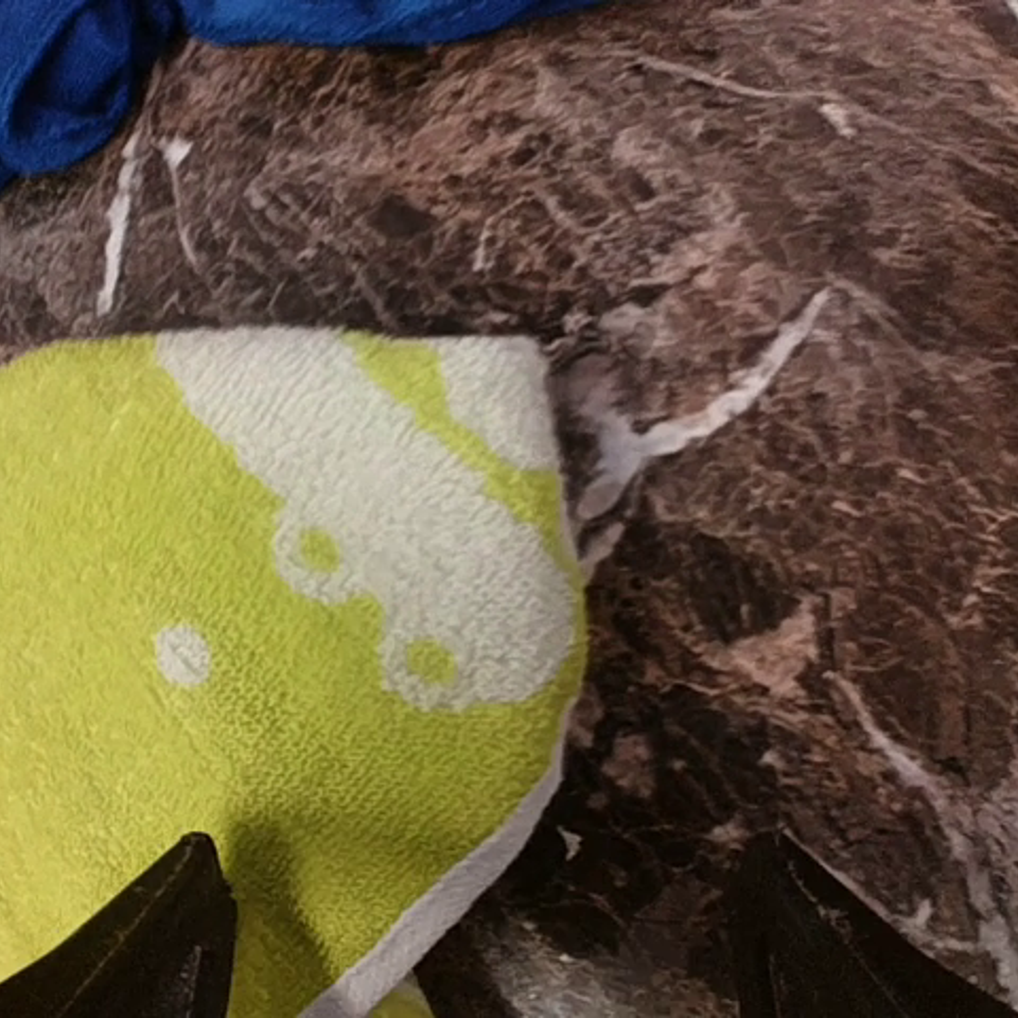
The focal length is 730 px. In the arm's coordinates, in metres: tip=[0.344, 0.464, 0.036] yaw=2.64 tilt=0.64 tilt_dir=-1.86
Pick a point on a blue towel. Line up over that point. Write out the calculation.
Blue towel: pixel (37, 79)
Where the gripper would land: (483, 878)
Gap right in the picture ~ -0.103 m
Gap up in the picture ~ 0.157 m
Picture right, in the arm's axes = (cos(yaw), sin(yaw)) = (cos(2.64), sin(2.64)) = (-0.877, 0.481)
Picture up, in the arm's axes = (-sin(yaw), cos(yaw)) = (-0.481, -0.877)
Move = gap right * picture right + gap up * picture up = -0.103 * (-0.877, 0.481) + 0.157 * (-0.481, -0.877) = (0.015, -0.187) m
Goal = tip + move = (0.344, 0.464) + (0.015, -0.187) = (0.359, 0.277) m
Length of the move = sqrt(0.015**2 + (-0.187)**2) = 0.188 m
Lined up before moving (within 0.02 m)? 0.188 >= 0.02, so no
